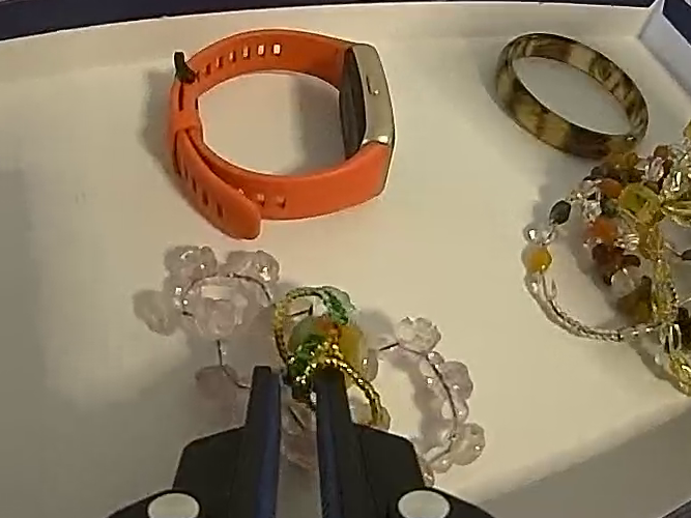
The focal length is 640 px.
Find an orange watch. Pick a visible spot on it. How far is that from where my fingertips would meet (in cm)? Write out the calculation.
Where the fingertips would meet: pixel (292, 390), depth ≈ 13.1 cm
Orange watch: pixel (234, 198), depth ≈ 15.5 cm
Ahead = object depth − fingertip depth = 15.5 − 13.1 = 2.4 cm
Right of the fingertips ≈ -1.4 cm
Down from the fingertips ≈ -4.1 cm
Straight-line distance = √(ahead² + right² + down²) = √(2.4² + (-1.4)² + (-4.1)²) = 5.0 cm
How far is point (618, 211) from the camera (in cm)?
17.2
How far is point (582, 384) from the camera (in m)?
0.149
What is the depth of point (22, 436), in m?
0.123
